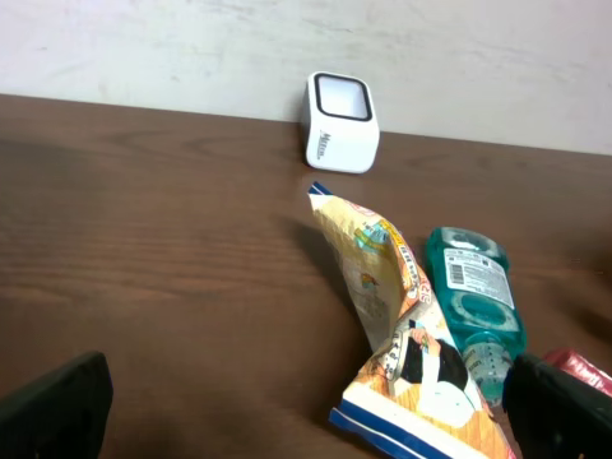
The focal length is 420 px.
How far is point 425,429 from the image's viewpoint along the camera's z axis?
0.197m

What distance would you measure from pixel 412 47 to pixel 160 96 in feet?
1.195

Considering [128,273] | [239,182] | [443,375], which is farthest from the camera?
[239,182]

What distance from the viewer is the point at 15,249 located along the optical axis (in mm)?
314

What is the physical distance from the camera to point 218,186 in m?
0.442

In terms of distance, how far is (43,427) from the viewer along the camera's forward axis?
0.074m

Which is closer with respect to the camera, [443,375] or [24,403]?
[24,403]

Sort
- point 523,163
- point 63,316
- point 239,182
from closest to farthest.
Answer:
point 63,316 → point 239,182 → point 523,163

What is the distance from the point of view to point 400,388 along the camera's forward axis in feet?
0.674

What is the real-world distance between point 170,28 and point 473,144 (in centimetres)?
51.4

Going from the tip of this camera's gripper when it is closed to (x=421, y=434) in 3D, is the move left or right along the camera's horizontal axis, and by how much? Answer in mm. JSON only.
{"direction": "right", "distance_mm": 56}

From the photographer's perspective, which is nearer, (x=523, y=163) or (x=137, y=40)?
(x=137, y=40)

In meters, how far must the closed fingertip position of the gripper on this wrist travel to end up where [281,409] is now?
0.179

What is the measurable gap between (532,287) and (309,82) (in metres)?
0.355

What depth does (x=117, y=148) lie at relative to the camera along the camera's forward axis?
46.0cm

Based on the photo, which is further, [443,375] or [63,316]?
[63,316]

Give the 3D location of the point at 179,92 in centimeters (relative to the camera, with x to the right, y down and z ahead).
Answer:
(-17.2, -18.5, 55.9)

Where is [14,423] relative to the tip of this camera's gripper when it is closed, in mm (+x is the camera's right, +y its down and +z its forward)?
(-47, -2, -28)

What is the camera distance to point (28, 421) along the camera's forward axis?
7.0 cm

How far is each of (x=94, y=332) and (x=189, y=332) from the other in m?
0.060

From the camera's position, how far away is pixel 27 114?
0.480 m

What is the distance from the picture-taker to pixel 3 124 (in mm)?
451

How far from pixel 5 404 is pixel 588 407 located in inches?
3.80

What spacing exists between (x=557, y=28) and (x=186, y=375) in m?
0.725

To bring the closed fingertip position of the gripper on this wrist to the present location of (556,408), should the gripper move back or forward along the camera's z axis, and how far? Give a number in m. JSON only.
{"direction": "back", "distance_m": 0.020}

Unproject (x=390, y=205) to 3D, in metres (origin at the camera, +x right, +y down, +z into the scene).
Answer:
(0.099, -0.028, 0.486)

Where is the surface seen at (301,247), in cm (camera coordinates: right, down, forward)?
(-0.4, 1.7, 38.9)
